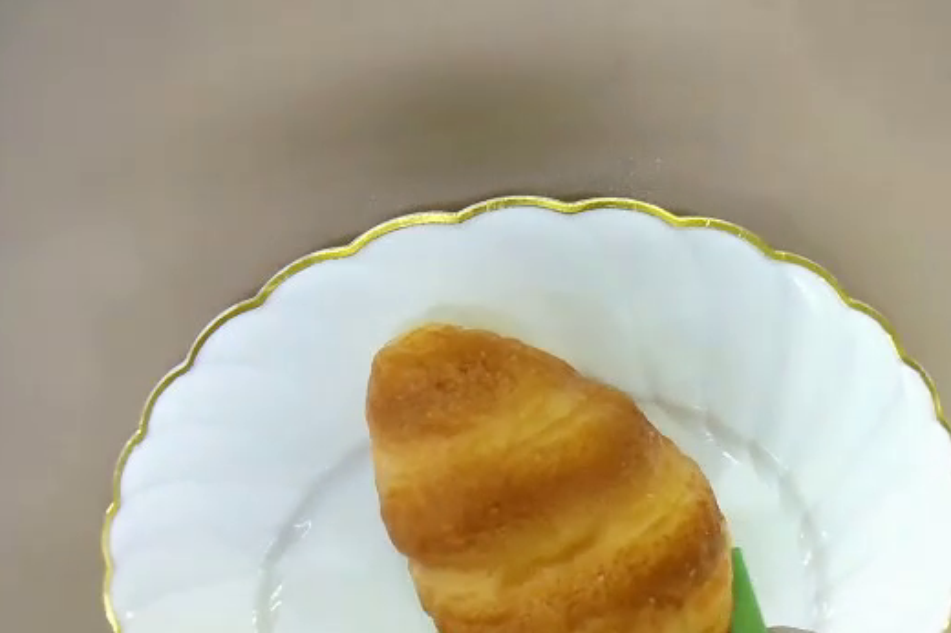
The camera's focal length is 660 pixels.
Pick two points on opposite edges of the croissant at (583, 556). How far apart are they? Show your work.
True size ≈ 5.4 cm
Edge pixels: (440, 628), (712, 492)
Size in the image = √((712 - 440)² + (628 - 492)²) = 304 px
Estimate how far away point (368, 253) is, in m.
0.110
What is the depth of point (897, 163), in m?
0.124
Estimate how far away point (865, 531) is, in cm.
14.6
